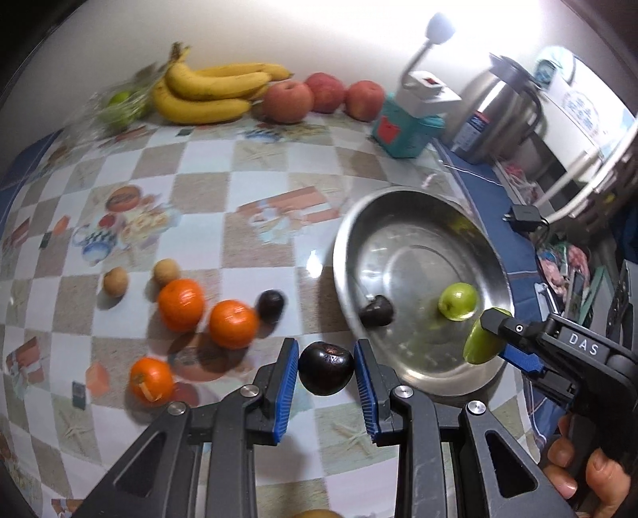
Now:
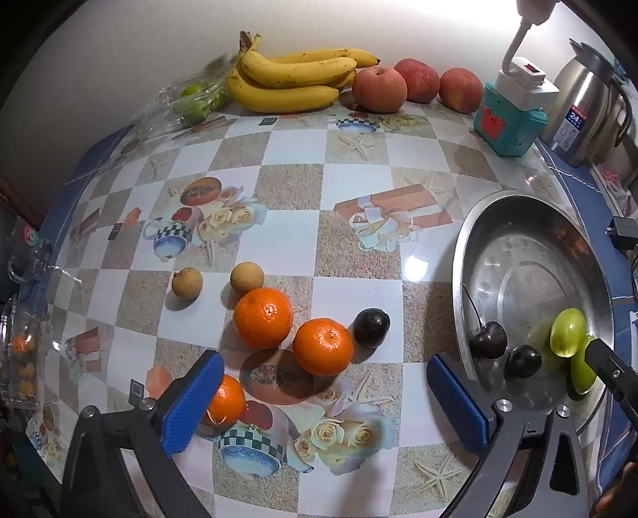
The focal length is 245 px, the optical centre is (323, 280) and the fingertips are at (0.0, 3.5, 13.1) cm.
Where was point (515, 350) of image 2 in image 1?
[407, 318]
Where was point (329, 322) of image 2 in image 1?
[236, 302]
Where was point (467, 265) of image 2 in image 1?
[352, 251]
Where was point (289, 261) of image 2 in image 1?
[200, 257]
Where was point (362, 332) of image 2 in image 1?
[263, 309]
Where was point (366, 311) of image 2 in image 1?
[265, 292]
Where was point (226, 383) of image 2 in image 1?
[156, 363]
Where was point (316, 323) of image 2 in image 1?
[224, 303]
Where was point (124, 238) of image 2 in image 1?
[55, 246]
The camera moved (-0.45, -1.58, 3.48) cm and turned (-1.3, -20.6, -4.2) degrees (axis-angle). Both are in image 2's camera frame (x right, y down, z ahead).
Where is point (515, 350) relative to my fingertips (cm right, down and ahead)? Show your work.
Same point in image 1: (407, 318)
Lens distortion: too large to triangulate
Depth by eye ≈ 14.2 cm
Right of the camera ≈ 15.0 cm
Down from the camera ≈ 5.4 cm
From the fingertips = (right, down, depth) − fingertips = (15.0, 5.4, 14.2) − (0.0, 3.5, 13.1) = (15.0, 1.9, 1.1) cm
Is that point where the fingertips would close? no
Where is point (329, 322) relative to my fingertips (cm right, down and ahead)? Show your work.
Same point in image 1: (236, 302)
Lens distortion: small
With the camera's turn undone = (236, 302) rotated by (1.3, 20.6, 4.2) degrees = (326, 292)
Parallax in y = 292 − 322 = -30 px
Pixels from centre = 292 − 280 = 12 px
Depth = (focal length × move down − pixels from centre × move ahead) ÷ parallax = (245 × (-1.58) − 12 × 3.48) ÷ (-30) = (-387.1 − 41.76) ÷ (-30) = -428.86 ÷ (-30) = 14.3 cm
Right of the camera = (x − centre x) × depth ÷ focal length = (329 − 323) × 14.3 ÷ 245 = 0.4 cm
Down from the camera = (y − centre y) × depth ÷ focal length = (322 − 280) × 14.3 ÷ 245 = 2.5 cm
From the fingertips = (right, down, depth) − fingertips = (0.4, 2.5, 14.3) − (0.0, 3.5, 13.1) = (0.4, -1.0, 1.2) cm
Is that point where the fingertips would close? maybe
